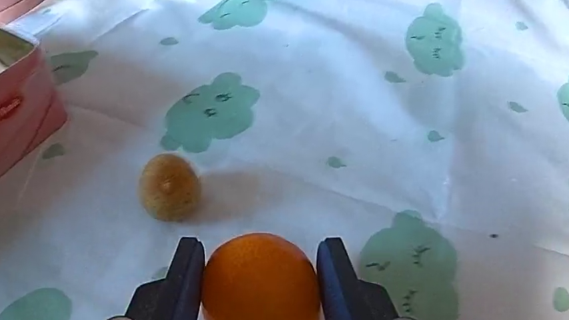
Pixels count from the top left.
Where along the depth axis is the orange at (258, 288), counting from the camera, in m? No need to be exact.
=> Around 0.10 metres.
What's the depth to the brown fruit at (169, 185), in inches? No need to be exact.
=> Around 6 inches.
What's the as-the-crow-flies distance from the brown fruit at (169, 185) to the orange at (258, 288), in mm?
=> Around 66 millimetres.
